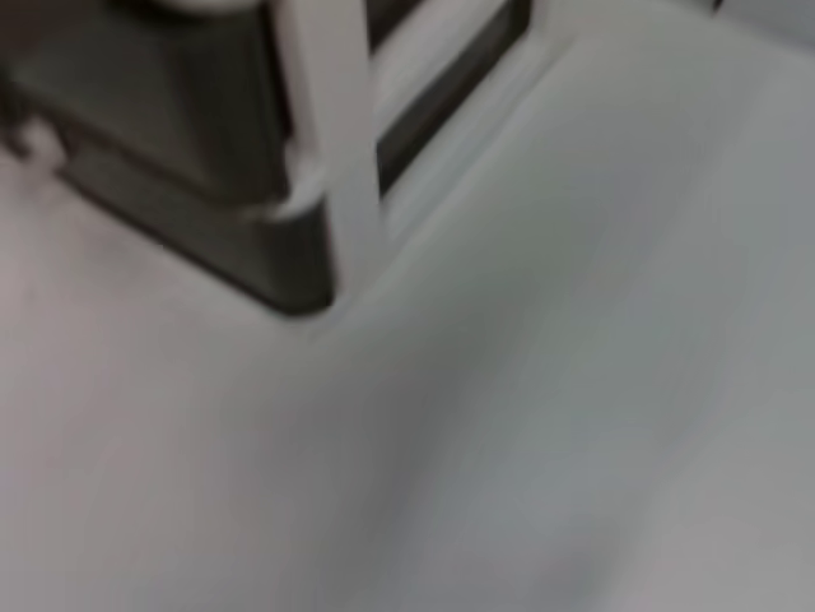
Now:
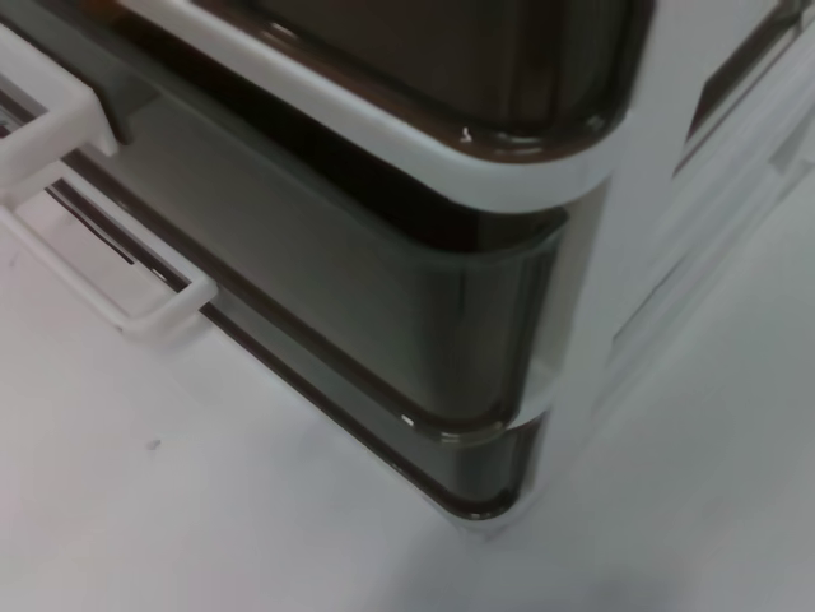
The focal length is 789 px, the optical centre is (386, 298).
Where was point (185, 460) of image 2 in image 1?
[55, 301]
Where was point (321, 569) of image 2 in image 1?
[178, 373]
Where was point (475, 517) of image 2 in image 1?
[298, 315]
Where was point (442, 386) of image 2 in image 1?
[220, 163]
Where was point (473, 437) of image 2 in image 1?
[256, 210]
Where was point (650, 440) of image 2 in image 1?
[442, 253]
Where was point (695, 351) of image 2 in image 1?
[478, 182]
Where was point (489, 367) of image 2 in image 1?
[250, 140]
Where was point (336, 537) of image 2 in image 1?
[190, 348]
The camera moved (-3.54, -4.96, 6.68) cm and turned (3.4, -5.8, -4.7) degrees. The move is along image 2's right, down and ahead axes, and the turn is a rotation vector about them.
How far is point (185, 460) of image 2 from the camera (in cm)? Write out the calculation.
Same point in image 1: (55, 301)
Lens distortion: small
Without the rotation = (55, 301) rotated by (-3.4, 5.8, 4.7) degrees = (144, 324)
Shift in y = 324 - 460 = -136 px
Pixels from centre = 324 - 298 = 26 px
Depth = (focal length * move down - pixels from centre * move ahead) / shift = (789 * (-4.96) - 26 * 6.68) / (-136) = (-3913.44 - 173.68) / (-136) = -4087.12 / (-136) = 30.1 cm
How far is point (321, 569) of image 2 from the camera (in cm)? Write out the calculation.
Same point in image 1: (178, 373)
Lens distortion: small
Without the rotation = (178, 373) rotated by (-3.4, 5.8, 4.7) degrees = (253, 405)
Shift in y = 405 - 569 = -164 px
Pixels from centre = 405 - 298 = 107 px
Depth = (focal length * move down - pixels from centre * move ahead) / shift = (789 * (-4.96) - 107 * 6.68) / (-164) = (-3913.44 - 714.76) / (-164) = -4628.2 / (-164) = 28.2 cm
